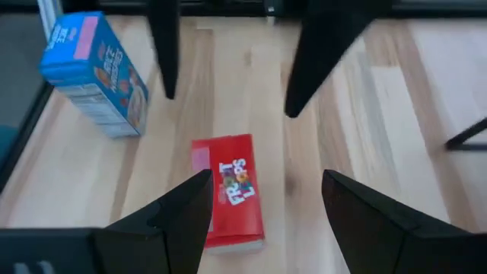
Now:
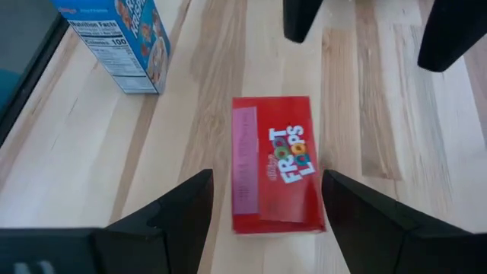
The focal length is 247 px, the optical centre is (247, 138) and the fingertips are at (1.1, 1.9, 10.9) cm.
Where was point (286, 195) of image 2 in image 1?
[233, 214]
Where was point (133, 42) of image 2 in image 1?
[112, 97]
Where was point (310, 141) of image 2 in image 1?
[251, 170]
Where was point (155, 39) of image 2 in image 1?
[133, 90]
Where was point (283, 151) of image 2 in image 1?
[230, 179]
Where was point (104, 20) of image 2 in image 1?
[86, 83]
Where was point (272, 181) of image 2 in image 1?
[222, 204]
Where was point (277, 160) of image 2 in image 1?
[225, 188]
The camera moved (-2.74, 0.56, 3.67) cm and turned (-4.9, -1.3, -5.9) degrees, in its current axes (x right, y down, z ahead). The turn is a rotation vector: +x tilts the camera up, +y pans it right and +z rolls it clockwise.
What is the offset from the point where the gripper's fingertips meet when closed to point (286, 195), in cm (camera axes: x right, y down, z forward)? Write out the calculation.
Match in image 1: (233, 214)
Lens distortion: small
With the camera's turn undone = (233, 214) rotated by (4.9, 1.3, 5.9) degrees = (232, 190)
Shift in x = 232 - 286 = -54 px
Pixels from centre = 232 - 247 = -15 px
Depth = (focal length × move right - pixels from centre × move ahead) / shift = (247 × (-2.74) - (-15) × 3.67) / (-54) = (-676.78 - (-55.05)) / (-54) = -621.73 / (-54) = 11.5 cm
Right of the camera = (x - centre x) × depth / focal length = (286 - 247) × 11.5 / 247 = 1.8 cm
Down from the camera = (y - centre y) × depth / focal length = (195 - 138) × 11.5 / 247 = 2.7 cm
Offset = (right, down, depth) - fingertips = (1.8, 2.7, 11.5) - (1.1, 1.9, 10.9) = (0.7, 0.8, 0.6) cm
Would closing now pinch that exact spot? yes
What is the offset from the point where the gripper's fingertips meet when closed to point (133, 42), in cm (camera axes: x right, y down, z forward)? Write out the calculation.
Match in image 1: (112, 97)
Lens distortion: small
With the camera's turn undone = (112, 97) rotated by (4.9, 1.3, 5.9) degrees = (123, 62)
Shift in y = 62 - 42 = 20 px
Pixels from centre = 62 - 138 = -76 px
Depth = (focal length × move down - pixels from centre × move ahead) / shift = (247 × 0.56 - (-76) × 3.67) / 20 = (138.32 - (-278.92)) / 20 = 417.24 / 20 = 20.9 cm
Right of the camera ≈ -9.8 cm
Down from the camera ≈ -8.3 cm
Offset = (right, down, depth) - fingertips = (-9.8, -8.3, 20.9) - (1.1, 1.9, 10.9) = (-10.9, -10.2, 10.0) cm
Would closing now pinch that exact spot? no
